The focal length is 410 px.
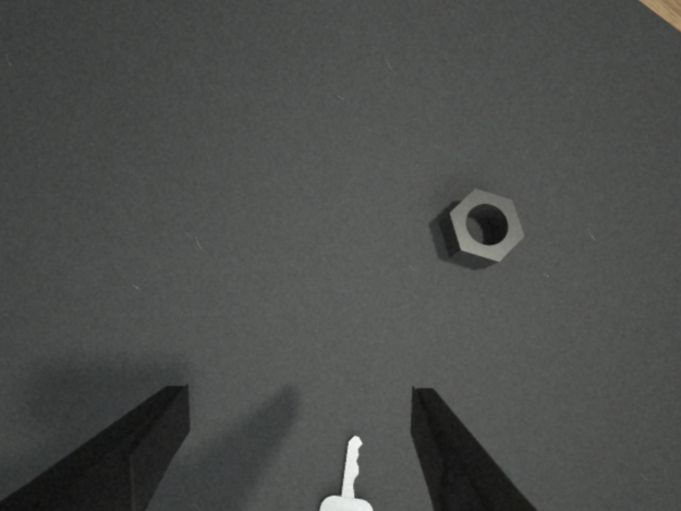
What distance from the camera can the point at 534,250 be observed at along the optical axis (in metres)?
0.25

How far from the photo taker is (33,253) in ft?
0.75

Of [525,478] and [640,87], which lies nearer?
[525,478]

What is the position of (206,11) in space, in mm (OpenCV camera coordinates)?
(-90, -164, 274)

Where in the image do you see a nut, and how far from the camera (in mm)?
(498, 223), 245 mm

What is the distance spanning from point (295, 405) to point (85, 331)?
122 mm

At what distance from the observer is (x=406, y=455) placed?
8.72 inches

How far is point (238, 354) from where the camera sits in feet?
0.74

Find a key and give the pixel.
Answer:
(347, 496)

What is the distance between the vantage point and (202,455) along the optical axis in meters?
0.21

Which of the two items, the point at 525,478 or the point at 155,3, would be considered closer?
the point at 525,478

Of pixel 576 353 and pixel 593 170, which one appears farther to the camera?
pixel 593 170

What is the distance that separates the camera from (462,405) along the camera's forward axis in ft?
0.75

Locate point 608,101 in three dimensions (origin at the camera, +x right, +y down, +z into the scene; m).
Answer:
(0.183, -0.105, 0.282)

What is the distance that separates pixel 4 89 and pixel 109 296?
0.15 m

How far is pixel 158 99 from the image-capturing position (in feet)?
0.84

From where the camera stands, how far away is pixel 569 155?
10.65 inches

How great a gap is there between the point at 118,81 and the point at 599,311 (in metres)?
0.33

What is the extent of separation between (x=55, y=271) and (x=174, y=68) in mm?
144
